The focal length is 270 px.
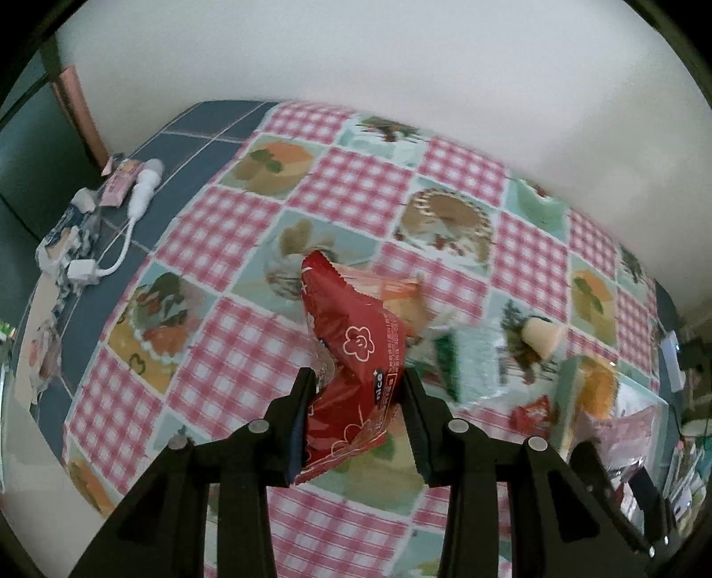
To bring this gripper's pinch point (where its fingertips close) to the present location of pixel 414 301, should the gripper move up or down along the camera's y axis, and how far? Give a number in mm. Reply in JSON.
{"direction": "up", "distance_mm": 38}

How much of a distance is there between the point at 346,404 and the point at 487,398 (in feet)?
0.494

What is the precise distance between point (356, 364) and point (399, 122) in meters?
0.436

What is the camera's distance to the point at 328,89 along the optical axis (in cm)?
36.6

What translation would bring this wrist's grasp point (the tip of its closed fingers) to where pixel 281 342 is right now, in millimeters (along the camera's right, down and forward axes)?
(-65, -2, 105)

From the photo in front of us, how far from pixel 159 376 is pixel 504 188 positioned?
0.479 meters

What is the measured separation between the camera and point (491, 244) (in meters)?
0.294

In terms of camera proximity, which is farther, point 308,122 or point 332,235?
point 308,122

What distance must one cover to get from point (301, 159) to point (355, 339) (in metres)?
0.325

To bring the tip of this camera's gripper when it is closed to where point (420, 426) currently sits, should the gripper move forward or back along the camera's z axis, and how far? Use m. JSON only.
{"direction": "back", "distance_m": 0.053}

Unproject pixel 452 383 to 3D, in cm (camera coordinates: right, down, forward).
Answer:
(7.3, 5.9, 19.1)

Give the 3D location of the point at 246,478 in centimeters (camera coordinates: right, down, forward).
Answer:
(-2.6, 4.2, 5.3)

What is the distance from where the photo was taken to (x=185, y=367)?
21.8 cm

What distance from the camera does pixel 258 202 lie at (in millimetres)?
299

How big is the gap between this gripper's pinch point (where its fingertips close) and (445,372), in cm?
10.1

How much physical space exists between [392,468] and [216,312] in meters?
0.215

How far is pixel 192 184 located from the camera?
0.312 m

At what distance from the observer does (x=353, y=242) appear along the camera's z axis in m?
0.281

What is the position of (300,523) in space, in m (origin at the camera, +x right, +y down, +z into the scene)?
(-0.046, 0.182, 0.171)

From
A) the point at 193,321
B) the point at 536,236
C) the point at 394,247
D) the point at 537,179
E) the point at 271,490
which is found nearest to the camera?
the point at 271,490

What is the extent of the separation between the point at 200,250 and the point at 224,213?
0.188ft

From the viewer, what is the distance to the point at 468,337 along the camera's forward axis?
0.197 metres

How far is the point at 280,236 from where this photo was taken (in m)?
0.280

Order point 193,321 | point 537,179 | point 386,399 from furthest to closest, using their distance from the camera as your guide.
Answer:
1. point 537,179
2. point 193,321
3. point 386,399

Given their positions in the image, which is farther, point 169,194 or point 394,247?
point 169,194

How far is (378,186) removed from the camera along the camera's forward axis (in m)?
0.316

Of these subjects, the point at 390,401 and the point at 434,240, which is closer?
the point at 390,401
